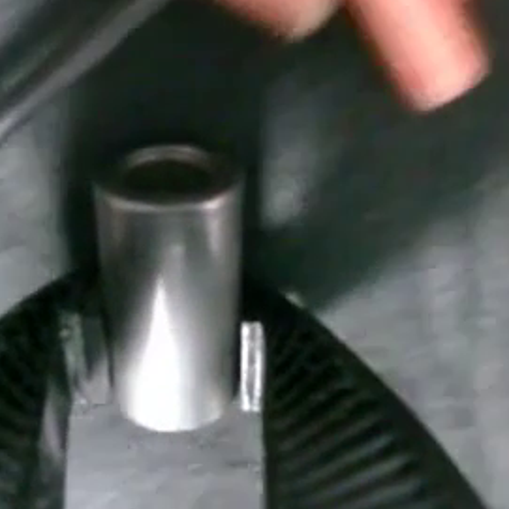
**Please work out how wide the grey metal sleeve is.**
About 1.9 cm.

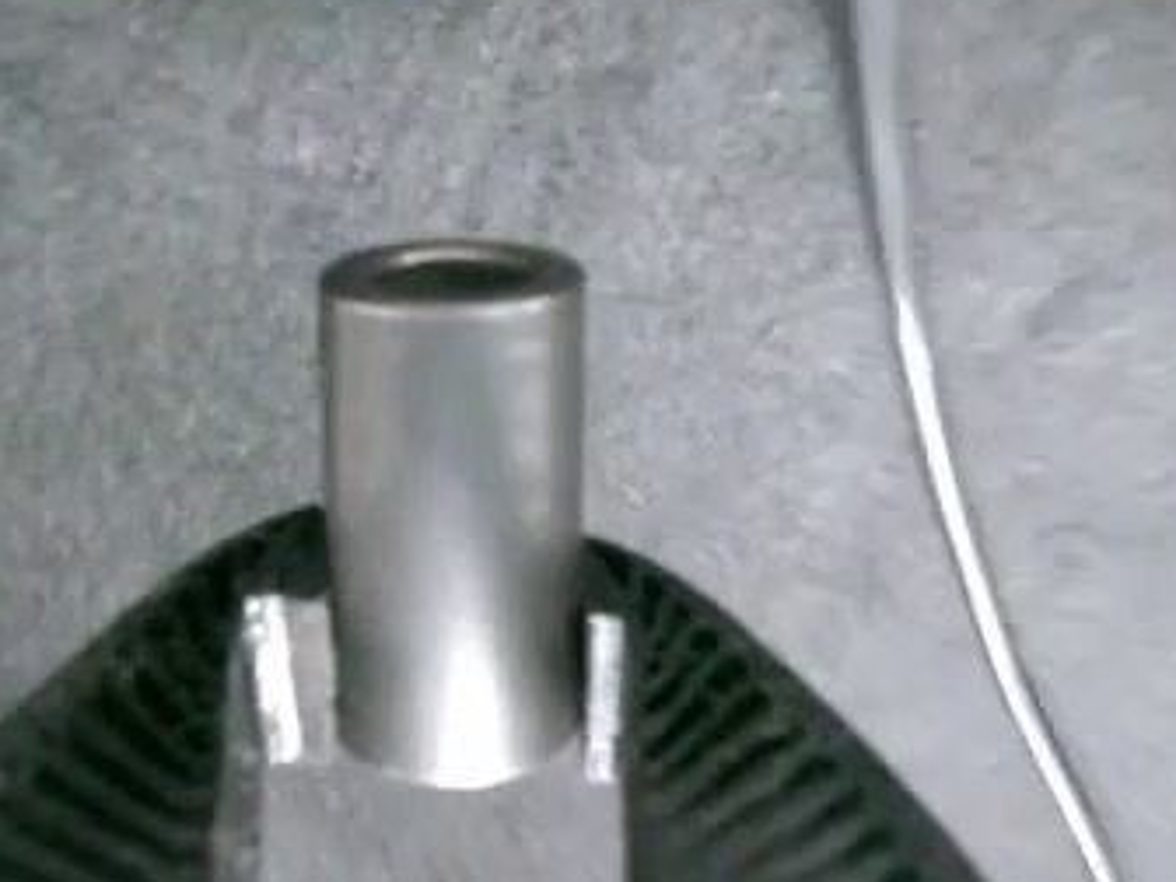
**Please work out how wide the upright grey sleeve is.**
About 1.8 cm.

